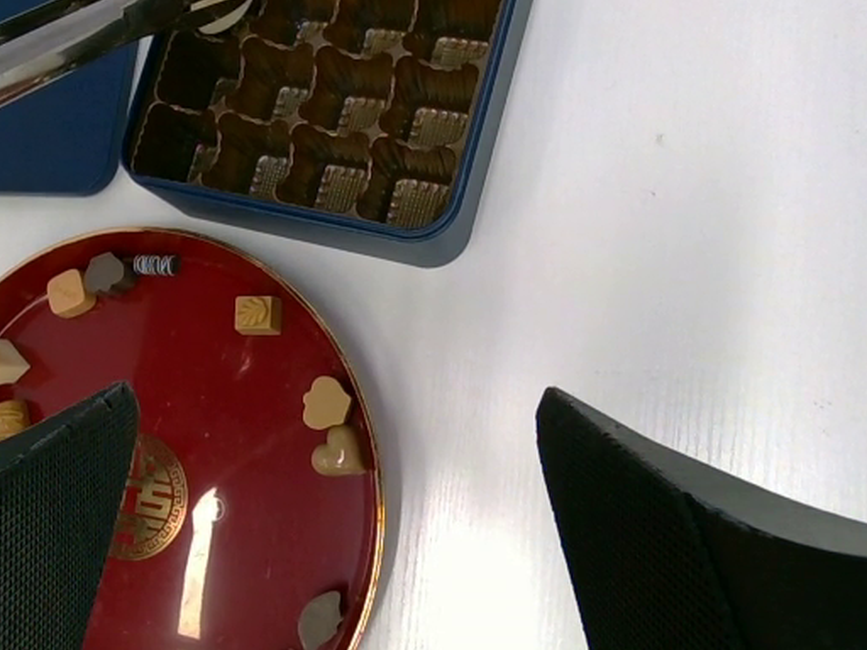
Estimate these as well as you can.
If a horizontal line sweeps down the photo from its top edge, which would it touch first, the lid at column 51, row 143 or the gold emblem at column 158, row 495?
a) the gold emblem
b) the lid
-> b
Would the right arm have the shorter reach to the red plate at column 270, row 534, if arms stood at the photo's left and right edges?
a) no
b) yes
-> a
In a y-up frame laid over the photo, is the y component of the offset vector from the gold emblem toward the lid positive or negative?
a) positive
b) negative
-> a
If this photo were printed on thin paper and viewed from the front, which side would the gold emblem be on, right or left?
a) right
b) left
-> b
